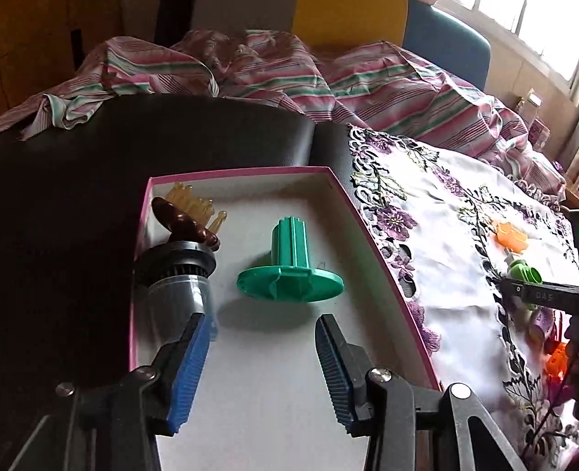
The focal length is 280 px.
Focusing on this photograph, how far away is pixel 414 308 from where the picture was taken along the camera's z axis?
0.749 feet

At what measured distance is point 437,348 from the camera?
205mm

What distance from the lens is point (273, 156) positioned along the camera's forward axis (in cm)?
35.9

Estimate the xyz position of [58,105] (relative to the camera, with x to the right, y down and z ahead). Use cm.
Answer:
(-41.4, -24.8, 34.2)

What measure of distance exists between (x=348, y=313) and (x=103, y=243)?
9.06 inches

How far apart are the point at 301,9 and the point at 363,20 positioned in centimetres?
20.8

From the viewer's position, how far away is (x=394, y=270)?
0.257 meters

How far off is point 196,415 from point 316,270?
0.411 ft

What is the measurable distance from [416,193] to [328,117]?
32.0 centimetres

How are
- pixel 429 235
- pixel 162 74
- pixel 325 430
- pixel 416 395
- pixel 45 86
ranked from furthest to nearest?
pixel 45 86, pixel 162 74, pixel 429 235, pixel 325 430, pixel 416 395

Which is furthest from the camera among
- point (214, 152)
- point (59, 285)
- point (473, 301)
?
point (214, 152)

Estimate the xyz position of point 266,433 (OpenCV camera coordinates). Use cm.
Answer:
(-1.1, 12.4, 14.4)

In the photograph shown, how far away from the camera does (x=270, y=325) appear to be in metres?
0.196

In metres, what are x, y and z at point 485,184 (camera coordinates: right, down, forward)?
(0.388, -0.102, 0.446)

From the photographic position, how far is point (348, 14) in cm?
70.3

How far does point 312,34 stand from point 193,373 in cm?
99.0

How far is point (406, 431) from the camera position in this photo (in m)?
0.052

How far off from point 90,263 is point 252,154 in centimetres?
23.7

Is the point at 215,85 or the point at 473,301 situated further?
the point at 215,85

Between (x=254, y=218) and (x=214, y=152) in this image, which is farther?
(x=214, y=152)

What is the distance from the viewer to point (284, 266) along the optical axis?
18.8 cm

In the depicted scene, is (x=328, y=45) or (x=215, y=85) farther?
(x=328, y=45)

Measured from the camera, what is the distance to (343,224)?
0.874 ft
